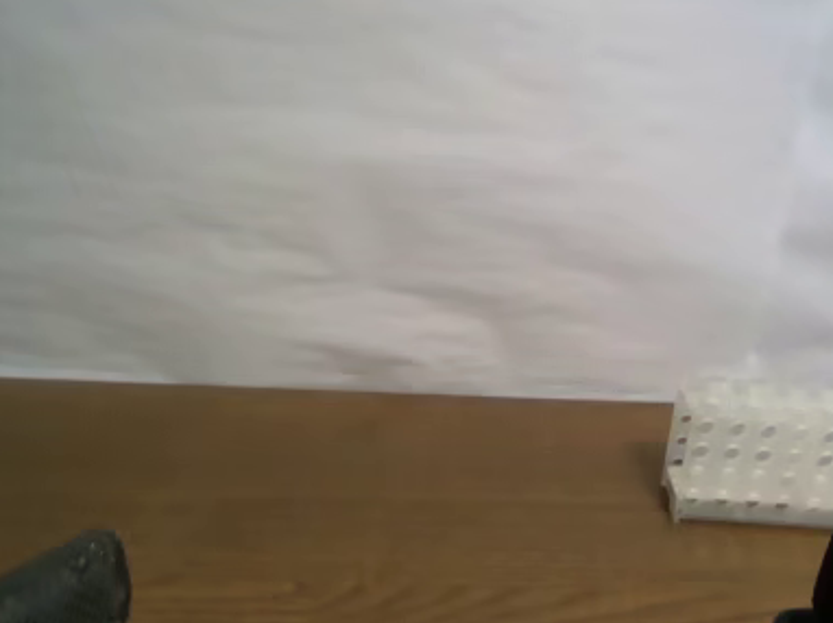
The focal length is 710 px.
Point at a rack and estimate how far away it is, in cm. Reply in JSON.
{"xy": [803, 460], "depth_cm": 50.1}
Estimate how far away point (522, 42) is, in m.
0.565
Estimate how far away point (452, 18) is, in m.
0.557
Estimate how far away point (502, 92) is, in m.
0.580
